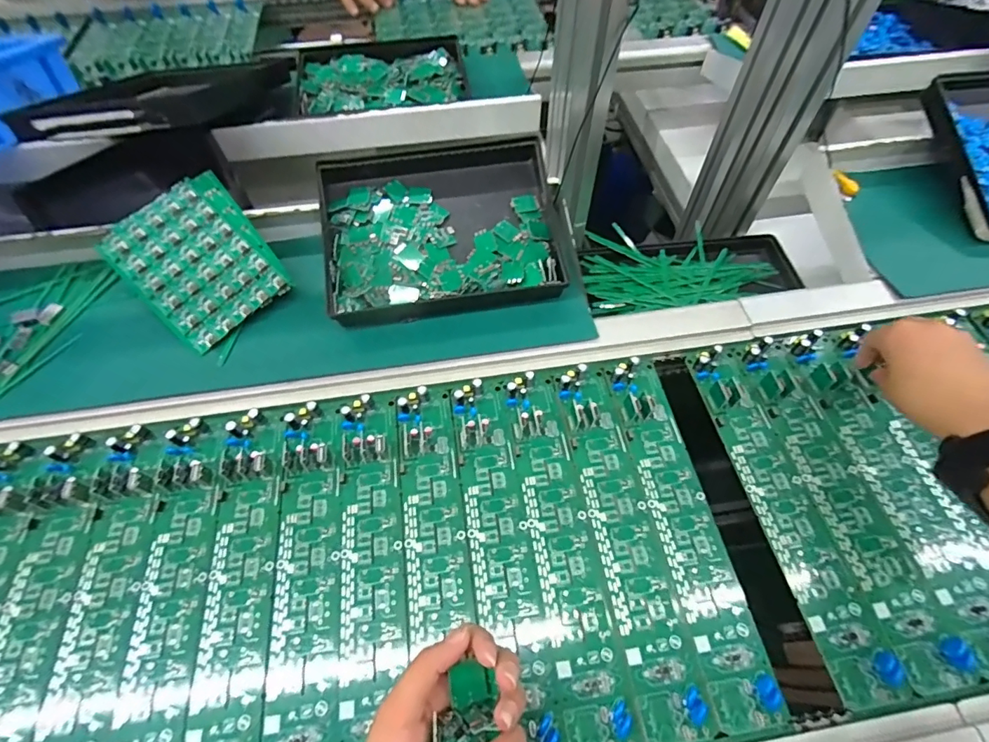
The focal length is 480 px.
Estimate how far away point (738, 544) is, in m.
0.358
